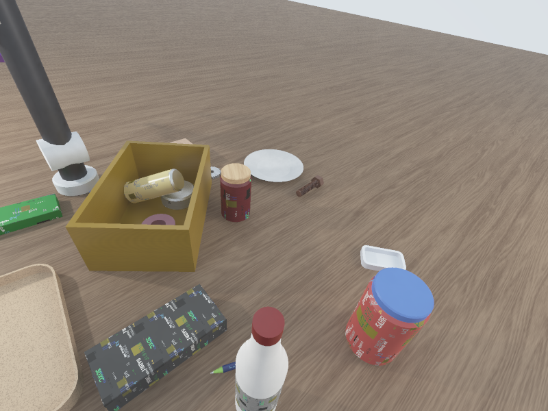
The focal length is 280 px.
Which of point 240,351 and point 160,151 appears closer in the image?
point 240,351

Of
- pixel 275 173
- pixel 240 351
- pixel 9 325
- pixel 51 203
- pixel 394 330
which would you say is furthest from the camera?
pixel 275 173

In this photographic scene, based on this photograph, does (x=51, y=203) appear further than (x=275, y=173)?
No

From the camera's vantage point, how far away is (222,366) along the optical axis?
0.432 m

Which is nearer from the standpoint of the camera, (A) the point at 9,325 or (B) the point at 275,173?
(A) the point at 9,325

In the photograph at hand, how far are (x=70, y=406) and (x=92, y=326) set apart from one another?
11.6cm

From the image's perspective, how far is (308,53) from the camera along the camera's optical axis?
2.116 m

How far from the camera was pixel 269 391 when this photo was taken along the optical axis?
0.986ft

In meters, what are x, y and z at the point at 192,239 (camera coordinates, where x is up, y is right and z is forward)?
(-0.063, -0.152, 0.523)

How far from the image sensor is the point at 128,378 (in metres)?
0.382

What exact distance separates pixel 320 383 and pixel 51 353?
0.411m

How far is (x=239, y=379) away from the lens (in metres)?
0.307

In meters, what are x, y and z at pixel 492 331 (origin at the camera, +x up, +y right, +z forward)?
(-0.235, 0.409, 0.527)

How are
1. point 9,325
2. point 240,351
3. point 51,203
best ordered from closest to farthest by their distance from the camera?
point 240,351
point 9,325
point 51,203

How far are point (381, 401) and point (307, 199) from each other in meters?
0.475

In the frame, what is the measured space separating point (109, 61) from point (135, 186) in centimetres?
130.4

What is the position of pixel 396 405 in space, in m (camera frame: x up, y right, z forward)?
(-0.298, 0.182, 0.420)

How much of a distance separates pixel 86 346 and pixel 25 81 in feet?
1.689

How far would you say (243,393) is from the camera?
32.0 cm

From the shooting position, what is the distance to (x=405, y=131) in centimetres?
118.5

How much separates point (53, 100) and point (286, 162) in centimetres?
60.0

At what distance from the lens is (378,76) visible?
181.2cm

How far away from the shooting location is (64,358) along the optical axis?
1.394 ft
